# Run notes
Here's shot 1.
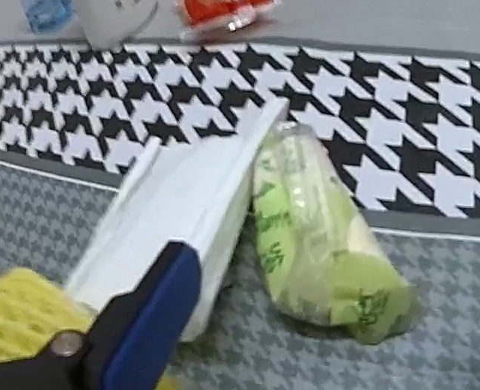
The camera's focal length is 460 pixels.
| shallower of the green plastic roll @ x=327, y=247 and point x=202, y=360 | The green plastic roll @ x=327, y=247 |
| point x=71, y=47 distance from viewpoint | 14 inches |
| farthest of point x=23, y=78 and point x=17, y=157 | Point x=23, y=78 |
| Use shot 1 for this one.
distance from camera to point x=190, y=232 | 7 inches |
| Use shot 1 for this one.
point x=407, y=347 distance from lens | 6 inches |
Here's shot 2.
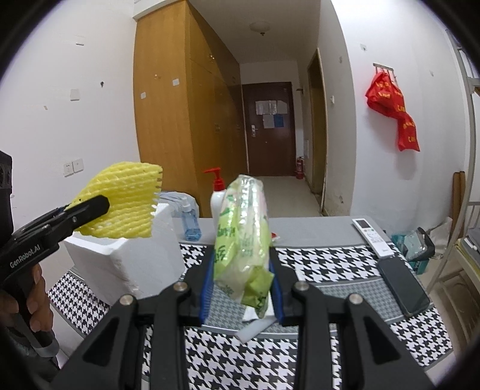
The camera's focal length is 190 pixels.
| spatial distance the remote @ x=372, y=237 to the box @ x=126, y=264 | 21 inches |
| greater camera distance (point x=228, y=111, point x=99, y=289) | Point x=228, y=111 |
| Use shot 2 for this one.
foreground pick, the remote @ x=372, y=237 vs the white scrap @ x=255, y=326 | The white scrap |
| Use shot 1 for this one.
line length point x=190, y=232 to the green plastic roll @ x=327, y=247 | 2 inches |
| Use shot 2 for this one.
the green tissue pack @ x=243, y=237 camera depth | 4 inches |
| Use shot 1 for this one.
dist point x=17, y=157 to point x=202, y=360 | 8 inches |
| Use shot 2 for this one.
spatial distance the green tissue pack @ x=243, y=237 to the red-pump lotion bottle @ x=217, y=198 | 13 inches |
